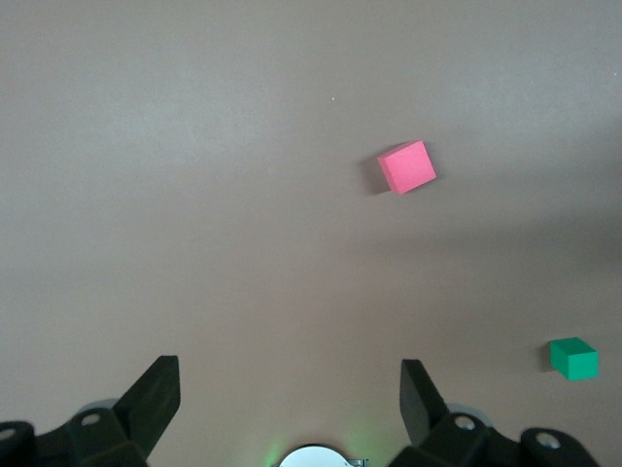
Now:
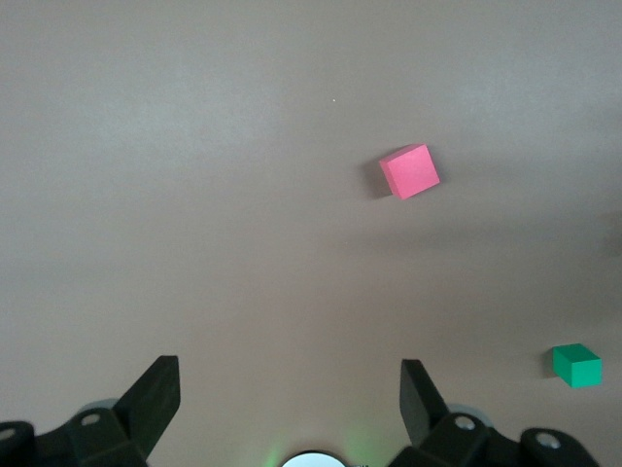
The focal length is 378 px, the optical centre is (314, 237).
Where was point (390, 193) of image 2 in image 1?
[388, 188]
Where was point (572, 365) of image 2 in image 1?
[569, 358]
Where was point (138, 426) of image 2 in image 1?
on the gripper
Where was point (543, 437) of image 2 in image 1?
on the gripper
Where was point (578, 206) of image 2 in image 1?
[573, 201]
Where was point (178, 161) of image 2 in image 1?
[182, 158]
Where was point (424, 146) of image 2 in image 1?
[420, 142]
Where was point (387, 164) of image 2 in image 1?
[385, 160]
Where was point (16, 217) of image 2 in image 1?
[25, 214]
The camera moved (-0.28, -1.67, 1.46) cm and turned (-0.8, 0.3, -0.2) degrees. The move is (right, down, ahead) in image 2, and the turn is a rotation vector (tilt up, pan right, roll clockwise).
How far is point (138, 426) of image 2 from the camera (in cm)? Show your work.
Match in image 1: it moves with the camera, so can't triangulate
Estimated depth ≈ 11.9 cm
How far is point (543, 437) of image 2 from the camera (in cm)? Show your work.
Match in image 1: it moves with the camera, so can't triangulate
Estimated depth ≈ 10.0 cm
